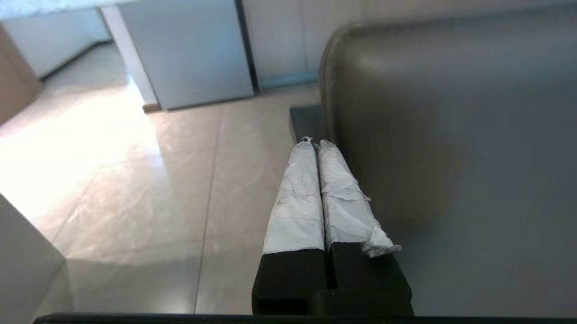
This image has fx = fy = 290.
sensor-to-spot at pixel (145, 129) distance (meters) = 1.87
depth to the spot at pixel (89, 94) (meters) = 2.46
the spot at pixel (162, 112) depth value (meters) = 2.04
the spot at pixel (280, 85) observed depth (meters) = 2.14
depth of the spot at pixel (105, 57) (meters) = 3.35
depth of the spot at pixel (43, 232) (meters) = 1.22
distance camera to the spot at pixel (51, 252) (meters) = 1.04
